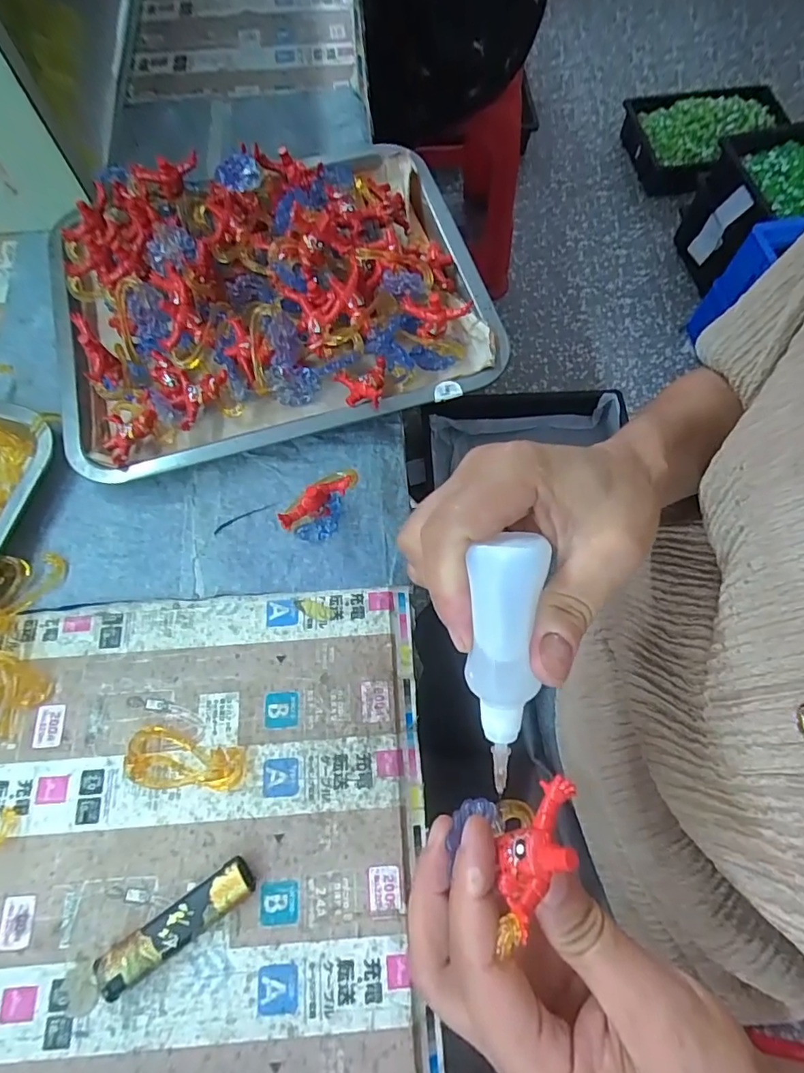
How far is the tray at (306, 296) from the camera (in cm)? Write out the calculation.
Edges: (61, 429), (498, 315)
True span ≈ 33.6 cm
Span in the image = √((498 - 61)² + (429 - 315)²) = 452 px
Focal length ≈ 520 px
Depth = focal length · true span / span in the image = 520 · 33.6 / 452 = 38.7 cm
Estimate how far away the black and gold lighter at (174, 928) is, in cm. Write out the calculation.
Edges: (96, 986), (250, 869)
True span ≈ 9.8 cm
Span in the image = √((250 - 96)² + (986 - 869)²) = 193 px
Depth = focal length · true span / span in the image = 520 · 9.8 / 193 = 26.4 cm
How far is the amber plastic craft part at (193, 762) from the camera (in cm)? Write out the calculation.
Edges: (124, 758), (247, 761)
True span ≈ 6.9 cm
Span in the image = √((247 - 124)² + (761 - 758)²) = 123 px
Depth = focal length · true span / span in the image = 520 · 6.9 / 123 = 29.2 cm
